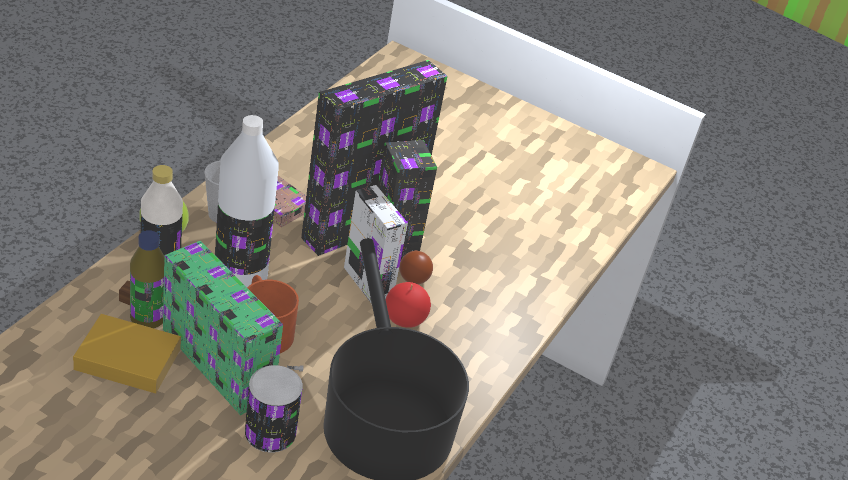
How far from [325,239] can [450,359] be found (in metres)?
0.37

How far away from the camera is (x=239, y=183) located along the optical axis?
1829 millimetres

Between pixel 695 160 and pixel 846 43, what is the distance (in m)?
1.05

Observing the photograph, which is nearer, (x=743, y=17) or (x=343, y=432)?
(x=343, y=432)

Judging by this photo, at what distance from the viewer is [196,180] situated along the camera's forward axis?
315.6cm

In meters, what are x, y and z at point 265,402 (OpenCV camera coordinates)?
(-0.217, 0.222, 1.672)

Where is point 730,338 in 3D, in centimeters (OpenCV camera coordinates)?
(75.8, 24.4, 302.1)

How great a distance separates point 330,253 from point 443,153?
1.247 feet

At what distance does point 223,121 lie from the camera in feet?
11.03

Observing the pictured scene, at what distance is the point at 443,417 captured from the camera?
6.032ft

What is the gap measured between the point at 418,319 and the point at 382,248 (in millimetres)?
128

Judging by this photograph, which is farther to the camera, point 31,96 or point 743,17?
point 743,17

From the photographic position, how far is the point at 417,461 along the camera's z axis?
1715 mm

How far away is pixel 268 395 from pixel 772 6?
3.22m

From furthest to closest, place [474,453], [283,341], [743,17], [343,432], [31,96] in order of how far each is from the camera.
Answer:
[743,17] > [31,96] > [474,453] > [283,341] > [343,432]

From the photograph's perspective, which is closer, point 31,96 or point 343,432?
point 343,432

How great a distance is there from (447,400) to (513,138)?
0.75 meters

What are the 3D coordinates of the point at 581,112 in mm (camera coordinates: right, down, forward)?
(318, -258, 2468)

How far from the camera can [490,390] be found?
1.90 m

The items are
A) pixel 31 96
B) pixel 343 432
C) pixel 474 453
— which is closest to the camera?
pixel 343 432

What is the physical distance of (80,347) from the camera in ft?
5.89

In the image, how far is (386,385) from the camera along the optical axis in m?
1.87

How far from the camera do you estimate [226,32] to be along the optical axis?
369.9cm
